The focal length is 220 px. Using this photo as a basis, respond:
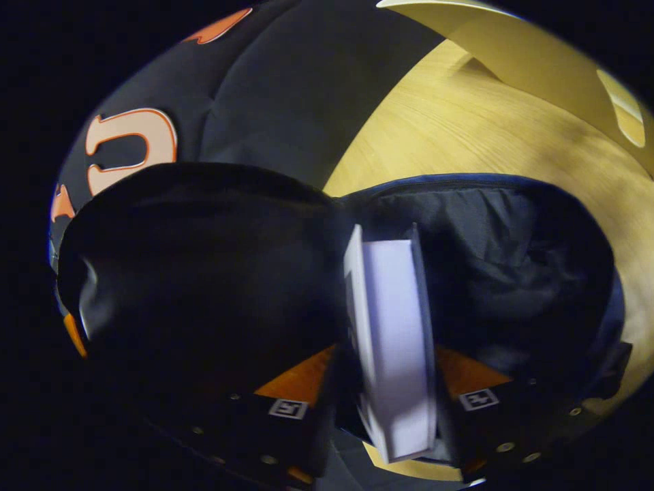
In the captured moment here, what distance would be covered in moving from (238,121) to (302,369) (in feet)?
1.418

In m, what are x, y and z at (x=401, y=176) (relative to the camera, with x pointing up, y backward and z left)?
(0.117, -0.302, -0.107)

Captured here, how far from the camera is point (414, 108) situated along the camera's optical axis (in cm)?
28.1

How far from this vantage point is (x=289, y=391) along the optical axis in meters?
0.074

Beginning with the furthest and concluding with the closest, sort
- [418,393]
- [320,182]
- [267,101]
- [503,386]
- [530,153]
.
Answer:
[320,182]
[267,101]
[530,153]
[418,393]
[503,386]

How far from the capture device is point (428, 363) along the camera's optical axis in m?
0.076

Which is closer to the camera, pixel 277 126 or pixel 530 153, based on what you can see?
pixel 530 153

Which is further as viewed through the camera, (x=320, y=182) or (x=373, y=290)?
(x=320, y=182)

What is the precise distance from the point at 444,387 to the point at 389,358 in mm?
29

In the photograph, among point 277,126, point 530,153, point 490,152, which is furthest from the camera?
point 277,126

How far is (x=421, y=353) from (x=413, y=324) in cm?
1.6

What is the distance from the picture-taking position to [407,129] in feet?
0.969

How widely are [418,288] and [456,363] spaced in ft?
0.165

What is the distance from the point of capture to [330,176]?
1.742 ft

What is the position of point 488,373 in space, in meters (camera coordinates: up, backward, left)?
(-0.066, -0.062, -0.068)

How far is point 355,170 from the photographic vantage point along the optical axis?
0.430 m

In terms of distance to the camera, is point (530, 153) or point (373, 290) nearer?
point (373, 290)

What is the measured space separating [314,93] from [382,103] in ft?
0.495

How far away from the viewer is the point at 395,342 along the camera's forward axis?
0.272 feet

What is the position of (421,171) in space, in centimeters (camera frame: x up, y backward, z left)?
(11.6, -26.4, -12.3)

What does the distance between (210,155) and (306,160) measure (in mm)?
218

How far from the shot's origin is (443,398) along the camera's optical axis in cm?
5.6

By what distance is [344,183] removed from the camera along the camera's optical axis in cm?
46.7
